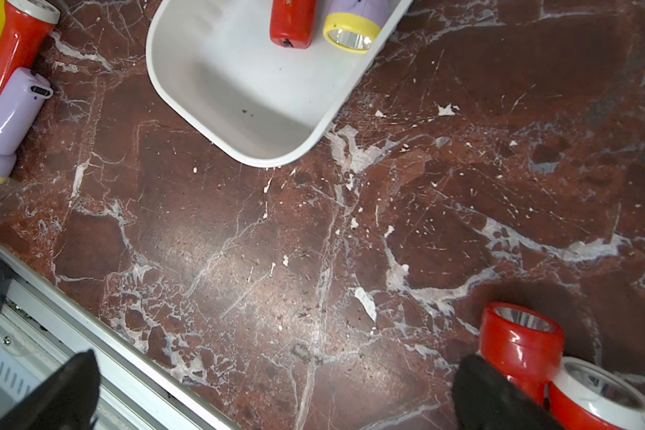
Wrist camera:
1. After rotating this photo by 360 degrees, is the lavender flashlight near (361, 9) to the left or right of the red flashlight near (520, 338)?
Left.
2. If this photo were rotated 90 degrees counterclockwise, would the red flashlight near (520, 338) be below or above the lavender flashlight near (361, 9)?
Above.
